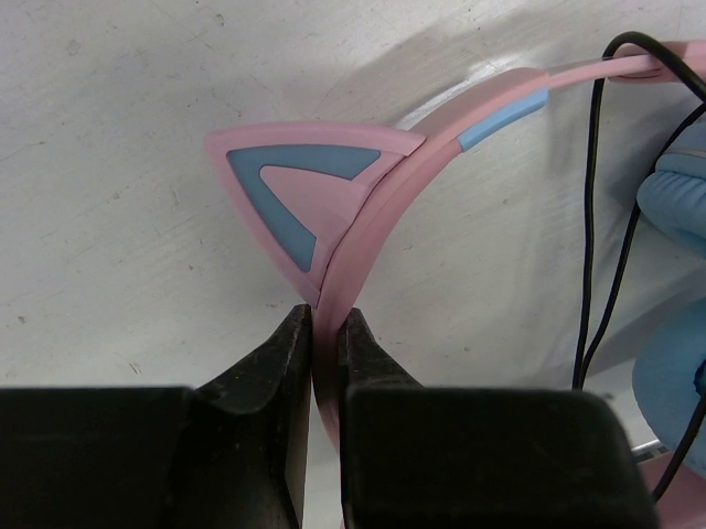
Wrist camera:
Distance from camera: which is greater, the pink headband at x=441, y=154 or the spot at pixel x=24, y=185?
spot at pixel x=24, y=185
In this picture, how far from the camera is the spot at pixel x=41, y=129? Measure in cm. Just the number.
12.8
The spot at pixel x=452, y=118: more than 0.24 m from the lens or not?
No
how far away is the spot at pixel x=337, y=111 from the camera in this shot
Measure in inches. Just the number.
5.3
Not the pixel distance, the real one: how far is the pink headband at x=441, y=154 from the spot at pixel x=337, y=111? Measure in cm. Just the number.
4.7
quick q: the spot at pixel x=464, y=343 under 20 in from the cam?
Yes
